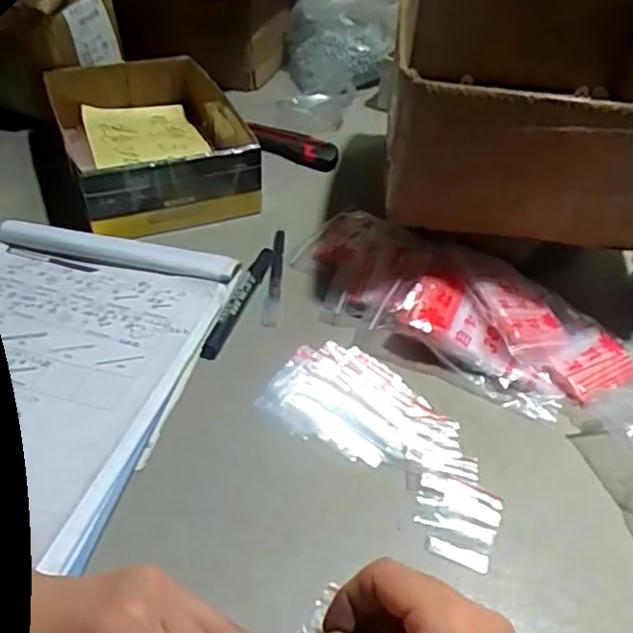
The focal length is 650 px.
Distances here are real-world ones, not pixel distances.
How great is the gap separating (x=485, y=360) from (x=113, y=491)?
0.939 feet

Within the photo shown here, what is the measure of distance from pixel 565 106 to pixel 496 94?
1.91 inches

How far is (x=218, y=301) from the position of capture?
1.808 feet

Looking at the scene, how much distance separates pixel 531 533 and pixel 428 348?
157 millimetres

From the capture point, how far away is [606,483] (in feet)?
1.483

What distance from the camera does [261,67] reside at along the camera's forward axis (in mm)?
831

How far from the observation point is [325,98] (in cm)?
83.5

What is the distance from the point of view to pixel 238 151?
0.607 m

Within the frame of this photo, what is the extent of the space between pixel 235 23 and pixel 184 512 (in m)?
0.582

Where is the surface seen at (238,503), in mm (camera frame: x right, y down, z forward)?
(-51, 121, 425)

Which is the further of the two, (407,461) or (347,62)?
(347,62)

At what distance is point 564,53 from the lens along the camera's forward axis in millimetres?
708

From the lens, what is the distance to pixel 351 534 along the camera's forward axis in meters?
0.409

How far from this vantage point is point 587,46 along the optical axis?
701mm

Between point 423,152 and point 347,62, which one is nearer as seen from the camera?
point 423,152

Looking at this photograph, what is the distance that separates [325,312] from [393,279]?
0.063 metres

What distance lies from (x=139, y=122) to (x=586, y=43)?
49.3 centimetres

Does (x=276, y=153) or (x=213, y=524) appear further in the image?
(x=276, y=153)

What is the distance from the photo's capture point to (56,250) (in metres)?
0.574

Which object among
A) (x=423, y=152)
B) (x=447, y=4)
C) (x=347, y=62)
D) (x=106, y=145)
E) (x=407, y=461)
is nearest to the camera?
(x=407, y=461)

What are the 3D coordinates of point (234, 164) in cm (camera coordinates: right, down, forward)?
(-7.6, -14.2, 61.2)

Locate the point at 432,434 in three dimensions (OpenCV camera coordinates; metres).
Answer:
(0.083, 0.084, 0.465)

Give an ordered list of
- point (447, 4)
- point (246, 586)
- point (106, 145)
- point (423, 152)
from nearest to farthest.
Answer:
point (246, 586), point (423, 152), point (447, 4), point (106, 145)
